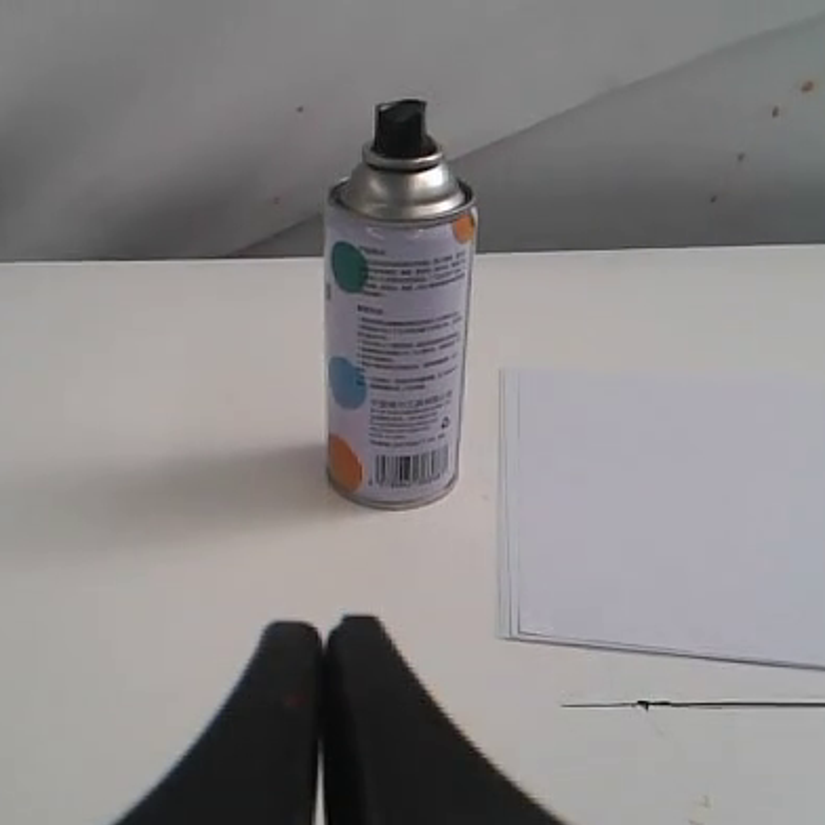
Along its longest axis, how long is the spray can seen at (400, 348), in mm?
170 millimetres.
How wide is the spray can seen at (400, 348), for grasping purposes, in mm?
58 millimetres.
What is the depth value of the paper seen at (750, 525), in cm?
44.2 centimetres.
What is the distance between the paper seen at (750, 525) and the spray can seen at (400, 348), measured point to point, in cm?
17.0 centimetres.
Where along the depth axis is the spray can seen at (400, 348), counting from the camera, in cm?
40.9 centimetres.
